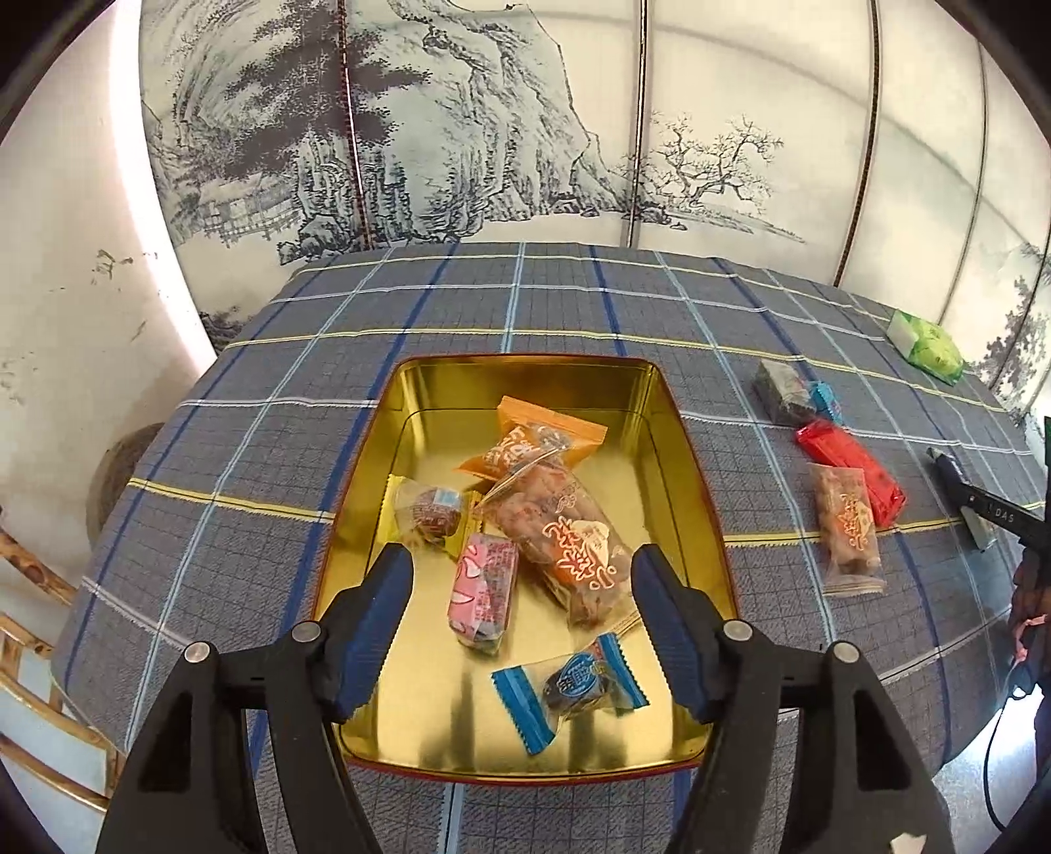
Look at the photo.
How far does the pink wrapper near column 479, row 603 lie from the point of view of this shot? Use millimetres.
Approximately 165 millimetres.
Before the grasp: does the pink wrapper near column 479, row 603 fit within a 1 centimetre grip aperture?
no
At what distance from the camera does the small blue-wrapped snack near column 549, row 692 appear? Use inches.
Somewhere near 5.9 inches.
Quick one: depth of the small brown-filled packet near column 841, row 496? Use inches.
About 8.3 inches from the camera.
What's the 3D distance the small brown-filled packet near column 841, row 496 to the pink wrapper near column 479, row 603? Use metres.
0.241 metres
